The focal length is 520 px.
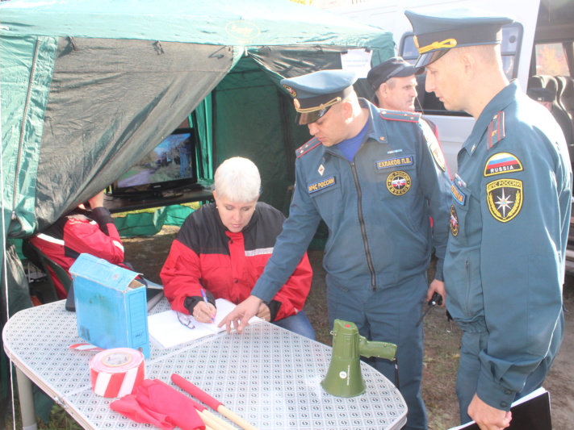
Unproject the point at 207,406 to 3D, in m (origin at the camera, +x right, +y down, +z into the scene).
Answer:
(-0.21, 0.51, 1.38)

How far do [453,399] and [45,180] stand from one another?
8.03ft

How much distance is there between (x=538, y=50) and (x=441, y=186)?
436cm

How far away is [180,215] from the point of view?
19.4 feet

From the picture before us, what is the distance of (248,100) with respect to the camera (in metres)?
5.12

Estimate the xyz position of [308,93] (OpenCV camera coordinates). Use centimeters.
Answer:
(8, -43, 182)

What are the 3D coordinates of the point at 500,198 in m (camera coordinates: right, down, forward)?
(0.49, -0.04, 1.16)

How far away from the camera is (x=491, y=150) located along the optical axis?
1.21 meters

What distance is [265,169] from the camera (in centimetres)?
521

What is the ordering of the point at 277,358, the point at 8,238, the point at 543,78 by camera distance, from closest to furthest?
the point at 277,358, the point at 8,238, the point at 543,78

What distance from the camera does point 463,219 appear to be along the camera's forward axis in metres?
1.31

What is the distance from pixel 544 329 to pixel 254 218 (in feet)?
4.79

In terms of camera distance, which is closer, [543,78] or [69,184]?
[69,184]

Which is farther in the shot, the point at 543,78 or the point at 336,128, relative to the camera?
the point at 543,78

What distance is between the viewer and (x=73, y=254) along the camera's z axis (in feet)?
9.51

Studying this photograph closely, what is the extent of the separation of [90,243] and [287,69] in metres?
1.67

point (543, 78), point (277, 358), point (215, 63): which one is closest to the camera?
point (277, 358)

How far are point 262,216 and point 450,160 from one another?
8.01ft

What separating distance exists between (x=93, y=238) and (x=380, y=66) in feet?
6.87

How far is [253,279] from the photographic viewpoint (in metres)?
2.34

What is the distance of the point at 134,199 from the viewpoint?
4505 millimetres

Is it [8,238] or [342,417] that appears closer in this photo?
[342,417]

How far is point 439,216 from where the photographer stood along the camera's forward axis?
77.5 inches
